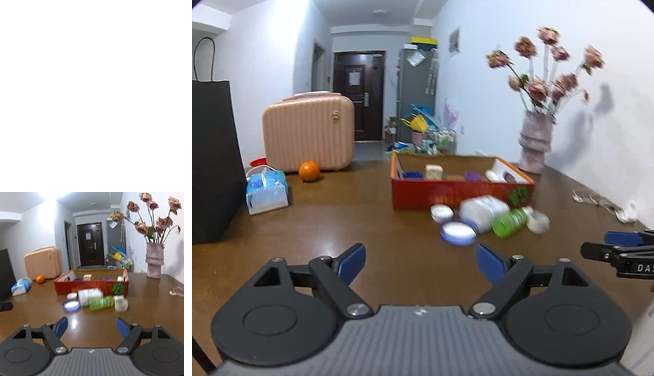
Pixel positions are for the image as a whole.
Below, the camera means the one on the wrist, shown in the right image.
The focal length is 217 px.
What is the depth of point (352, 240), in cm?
34.1
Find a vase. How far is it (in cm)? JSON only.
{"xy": [536, 145], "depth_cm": 70.3}
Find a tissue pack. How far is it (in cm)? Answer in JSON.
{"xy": [266, 192], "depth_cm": 37.9}
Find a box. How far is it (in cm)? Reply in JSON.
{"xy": [460, 194], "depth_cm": 43.6}
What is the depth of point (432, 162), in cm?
63.1
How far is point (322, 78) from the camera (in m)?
3.431
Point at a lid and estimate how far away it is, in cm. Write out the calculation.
Position in the image: (458, 231)
Edge pixels: (440, 228), (475, 239)
Span in the image = √((475 - 440)² + (239 - 228)²) = 37 px
Actual span ≈ 6.3 cm
Distance from the camera = focal length · actual span / span in the image = 217 · 6.3 / 37 = 36.9 cm
